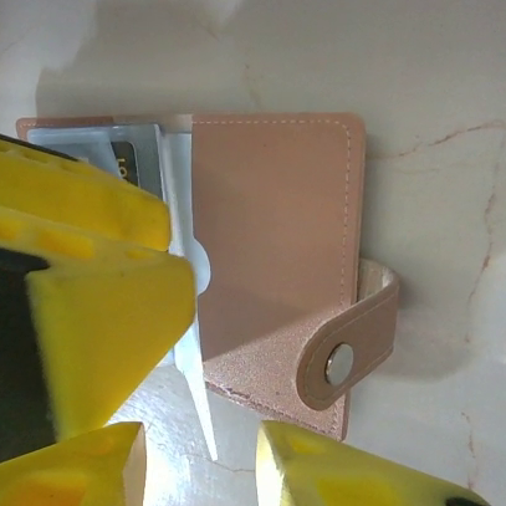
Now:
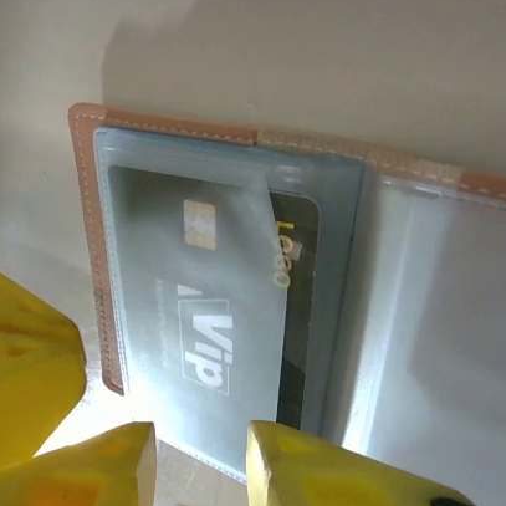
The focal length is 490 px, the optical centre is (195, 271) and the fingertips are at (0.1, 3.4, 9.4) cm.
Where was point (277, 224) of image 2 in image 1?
[117, 160]
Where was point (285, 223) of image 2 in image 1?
[121, 159]
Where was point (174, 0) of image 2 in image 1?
[67, 53]
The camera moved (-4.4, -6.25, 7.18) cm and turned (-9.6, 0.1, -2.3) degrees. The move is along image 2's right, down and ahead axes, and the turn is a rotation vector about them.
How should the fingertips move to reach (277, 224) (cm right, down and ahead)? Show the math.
Same point in image 1: (117, 160)
Lens distortion: small
Corrected for the turn = (117, 160) rotated by (9.6, -0.1, 2.3) degrees = (118, 66)
Parallax in x = 118 - 277 = -159 px
Pixels from centre = 118 - 195 = -77 px
Depth = (focal length * move right - pixels from centre * move ahead) / parallax = (490 * (-4.4) - (-77) * 7.18) / (-159) = (-2156 - (-552.86)) / (-159) = -1603.14 / (-159) = 10.1 cm
Right of the camera = (x - centre x) * depth / focal length = (277 - 195) * 10.1 / 490 = 1.7 cm
Down from the camera = (y - centre y) * depth / focal length = (224 - 271) * 10.1 / 490 = -1.0 cm
Offset = (right, down, depth) - fingertips = (1.7, -1.0, 10.1) - (0.1, 3.4, 9.4) = (1.6, -4.4, 0.7) cm
Would the fingertips close on that exact spot? no
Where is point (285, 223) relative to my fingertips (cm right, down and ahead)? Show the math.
Same point in image 1: (121, 159)
Lens distortion: small
Corrected for the turn = (121, 159) rotated by (9.6, -0.1, 2.3) degrees = (123, 65)
Parallax in x = 123 - 285 = -162 px
Pixels from centre = 123 - 195 = -72 px
Depth = (focal length * move right - pixels from centre * move ahead) / parallax = (490 * (-4.4) - (-72) * 7.18) / (-162) = (-2156 - (-516.96)) / (-162) = -1639.04 / (-162) = 10.1 cm
Right of the camera = (x - centre x) * depth / focal length = (285 - 195) * 10.1 / 490 = 1.9 cm
Down from the camera = (y - centre y) * depth / focal length = (223 - 271) * 10.1 / 490 = -1.0 cm
Offset = (right, down, depth) - fingertips = (1.9, -1.0, 10.1) - (0.1, 3.4, 9.4) = (1.8, -4.4, 0.7) cm
Would the fingertips close on that exact spot? no
